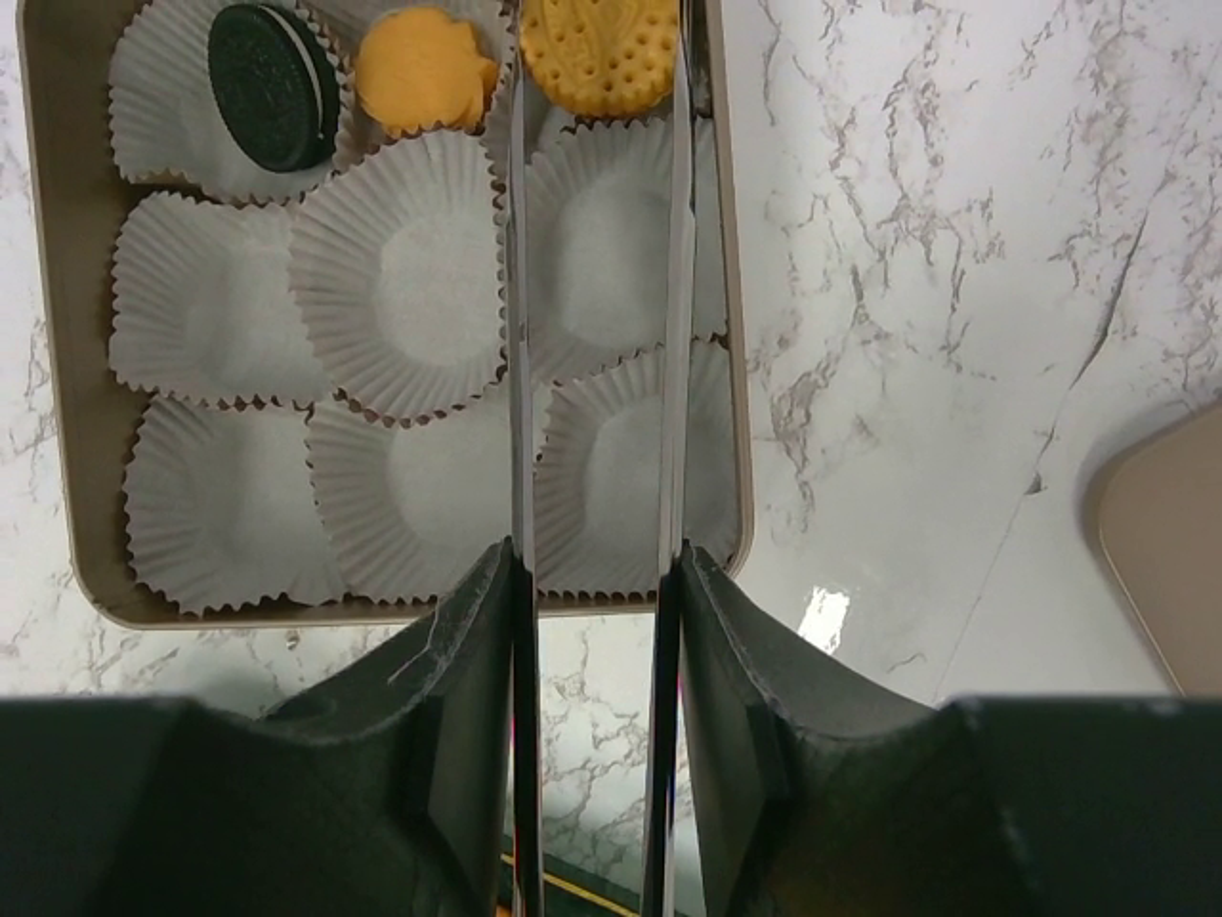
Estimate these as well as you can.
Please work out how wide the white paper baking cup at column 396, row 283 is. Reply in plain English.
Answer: About 2.4 in across.
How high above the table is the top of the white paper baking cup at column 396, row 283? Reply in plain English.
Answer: It reaches 1.2 in.
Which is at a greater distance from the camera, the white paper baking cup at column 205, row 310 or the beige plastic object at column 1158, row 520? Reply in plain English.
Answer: The farther one is the white paper baking cup.
